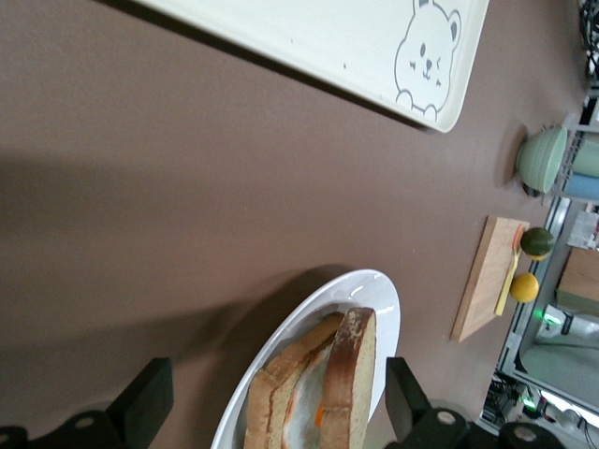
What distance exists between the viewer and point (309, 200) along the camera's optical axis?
0.255 metres

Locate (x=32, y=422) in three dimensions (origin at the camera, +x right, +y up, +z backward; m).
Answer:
(-0.117, -0.084, -0.156)

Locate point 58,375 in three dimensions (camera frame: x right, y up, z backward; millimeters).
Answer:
(-108, -65, -159)

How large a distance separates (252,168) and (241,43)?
6.5cm

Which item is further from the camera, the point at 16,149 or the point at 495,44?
the point at 495,44

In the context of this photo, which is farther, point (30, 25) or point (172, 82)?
point (172, 82)

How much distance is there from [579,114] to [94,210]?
4.471 ft

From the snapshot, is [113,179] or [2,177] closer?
[2,177]

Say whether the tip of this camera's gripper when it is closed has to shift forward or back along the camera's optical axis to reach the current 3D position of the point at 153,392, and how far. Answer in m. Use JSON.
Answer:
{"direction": "back", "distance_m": 0.032}

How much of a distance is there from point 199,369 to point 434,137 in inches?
12.35

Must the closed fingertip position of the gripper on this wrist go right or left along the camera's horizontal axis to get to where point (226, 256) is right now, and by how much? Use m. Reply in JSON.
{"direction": "left", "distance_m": 0.034}

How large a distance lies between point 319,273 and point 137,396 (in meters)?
0.182

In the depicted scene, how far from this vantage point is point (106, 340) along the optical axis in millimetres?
171

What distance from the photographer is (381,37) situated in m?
0.260

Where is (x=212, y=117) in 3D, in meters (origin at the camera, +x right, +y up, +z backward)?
(-0.045, 0.056, -0.182)

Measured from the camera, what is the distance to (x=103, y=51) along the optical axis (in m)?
0.139

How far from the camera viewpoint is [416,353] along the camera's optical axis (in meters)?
0.526

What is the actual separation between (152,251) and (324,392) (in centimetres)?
13.4

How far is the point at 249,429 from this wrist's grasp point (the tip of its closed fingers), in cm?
7.7

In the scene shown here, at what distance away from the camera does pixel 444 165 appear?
417 mm

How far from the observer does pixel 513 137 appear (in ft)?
1.989

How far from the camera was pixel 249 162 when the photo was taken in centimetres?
20.7

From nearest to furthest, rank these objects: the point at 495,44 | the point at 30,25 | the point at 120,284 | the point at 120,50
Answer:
the point at 30,25
the point at 120,50
the point at 120,284
the point at 495,44

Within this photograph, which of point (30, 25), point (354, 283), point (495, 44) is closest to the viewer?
point (30, 25)

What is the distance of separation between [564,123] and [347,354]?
40.08 inches

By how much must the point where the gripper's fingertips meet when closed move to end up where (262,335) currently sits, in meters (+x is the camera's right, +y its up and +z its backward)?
(-0.018, -0.013, -0.091)

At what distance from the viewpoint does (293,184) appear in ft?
0.781
